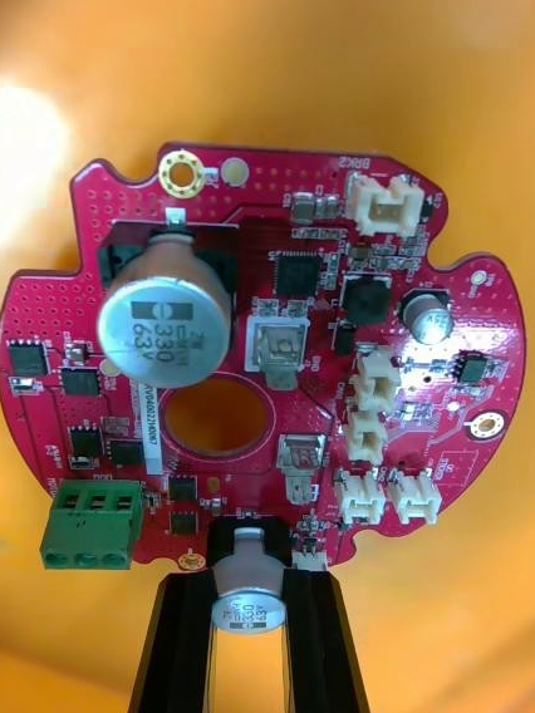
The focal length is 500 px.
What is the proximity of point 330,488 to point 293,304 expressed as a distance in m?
0.045

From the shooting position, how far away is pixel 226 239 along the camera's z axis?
0.079m

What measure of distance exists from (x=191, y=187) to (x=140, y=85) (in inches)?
0.78

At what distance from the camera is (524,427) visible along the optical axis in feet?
0.423

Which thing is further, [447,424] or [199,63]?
[447,424]

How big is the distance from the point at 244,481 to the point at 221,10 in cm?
8.5

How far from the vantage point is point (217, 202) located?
77 millimetres

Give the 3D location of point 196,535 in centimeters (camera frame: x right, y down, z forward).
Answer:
(-1.6, 4.0, 11.1)

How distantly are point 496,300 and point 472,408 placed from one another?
0.024 m

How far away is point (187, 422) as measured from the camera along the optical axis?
9.6 cm

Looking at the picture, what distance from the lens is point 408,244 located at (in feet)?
0.272

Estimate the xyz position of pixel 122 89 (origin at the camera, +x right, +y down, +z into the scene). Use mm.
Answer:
(-23, -43, 78)

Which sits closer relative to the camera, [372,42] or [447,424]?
[372,42]

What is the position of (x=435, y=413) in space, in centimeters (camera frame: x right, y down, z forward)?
(3.4, 1.2, 10.1)

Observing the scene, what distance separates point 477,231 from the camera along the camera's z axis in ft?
0.334

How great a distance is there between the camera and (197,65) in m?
0.079

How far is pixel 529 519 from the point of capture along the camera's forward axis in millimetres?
146

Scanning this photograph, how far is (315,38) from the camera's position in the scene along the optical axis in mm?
80

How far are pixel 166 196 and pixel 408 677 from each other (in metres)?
0.178

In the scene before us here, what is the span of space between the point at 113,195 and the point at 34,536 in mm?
81
